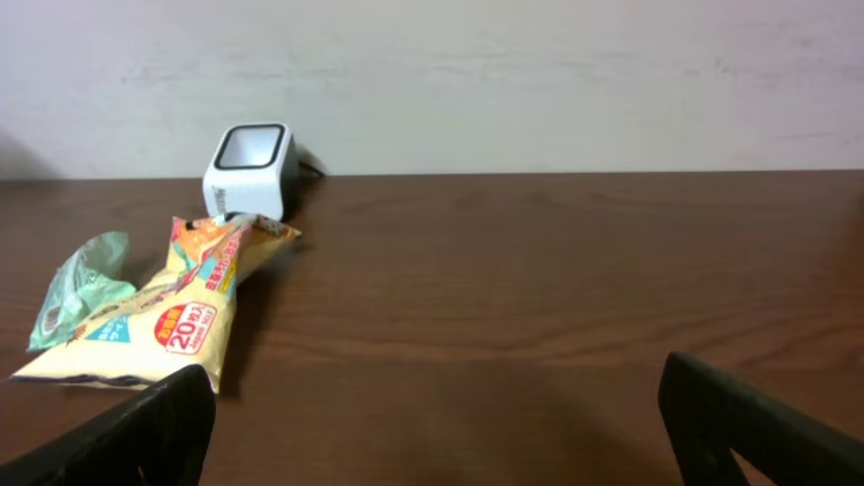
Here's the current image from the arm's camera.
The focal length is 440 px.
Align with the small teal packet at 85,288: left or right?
left

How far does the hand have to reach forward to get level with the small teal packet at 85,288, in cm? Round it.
22

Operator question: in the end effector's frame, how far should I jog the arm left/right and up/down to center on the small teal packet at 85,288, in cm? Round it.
27 to the left, 11 down

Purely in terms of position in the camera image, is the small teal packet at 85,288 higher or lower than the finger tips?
higher

